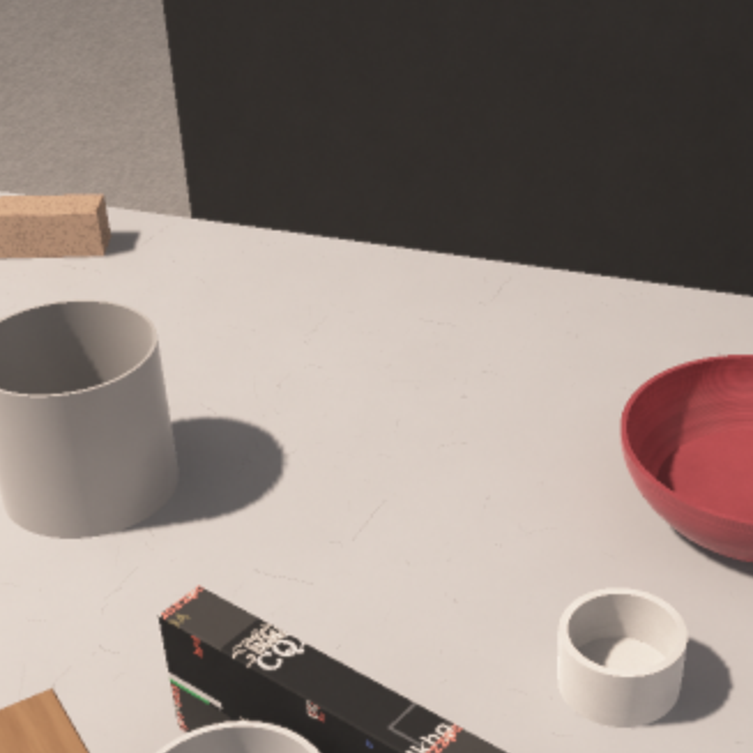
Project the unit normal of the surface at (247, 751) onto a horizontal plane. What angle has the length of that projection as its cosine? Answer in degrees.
2°
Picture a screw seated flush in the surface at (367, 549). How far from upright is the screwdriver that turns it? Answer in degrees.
0°
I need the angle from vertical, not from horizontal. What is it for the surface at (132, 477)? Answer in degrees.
0°
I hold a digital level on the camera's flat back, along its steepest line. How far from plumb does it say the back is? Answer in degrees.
33°
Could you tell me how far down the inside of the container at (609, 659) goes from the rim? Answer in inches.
1 inch
